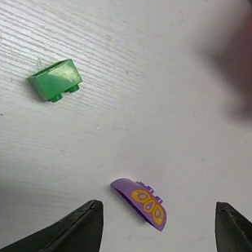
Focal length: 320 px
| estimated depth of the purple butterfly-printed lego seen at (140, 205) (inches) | 12.1 |
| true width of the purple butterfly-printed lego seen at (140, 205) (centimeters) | 2.7 |
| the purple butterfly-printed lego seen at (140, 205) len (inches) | 2.4 |
